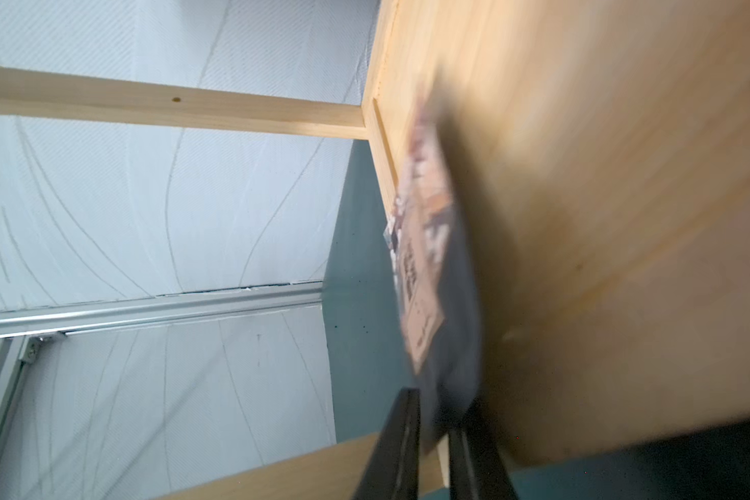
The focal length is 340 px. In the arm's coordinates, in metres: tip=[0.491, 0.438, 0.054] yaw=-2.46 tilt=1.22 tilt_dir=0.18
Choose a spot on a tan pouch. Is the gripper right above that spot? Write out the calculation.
Tan pouch: at (416, 236)
Spot straight below the gripper: (428, 411)
Error right in the image ≈ -0.019 m
Error up in the image ≈ 0.044 m
Image right, in the arm's axes = (cos(yaw), sin(yaw)) = (cos(-2.46), sin(-2.46)) = (-0.777, -0.630)
Image up, in the arm's axes = (-sin(yaw), cos(yaw)) = (0.630, -0.777)
Move = error right · image right + error up · image up = -0.019 · (-0.777, -0.630) + 0.044 · (0.630, -0.777) = (0.042, -0.022) m
New position = tip + move = (0.491, 0.438) + (0.042, -0.022) = (0.533, 0.416) m
Length of the move = √(0.042² + (-0.022)²) = 0.047 m
Lined up (within 0.02 m)? 0.047 ≥ 0.02, so no
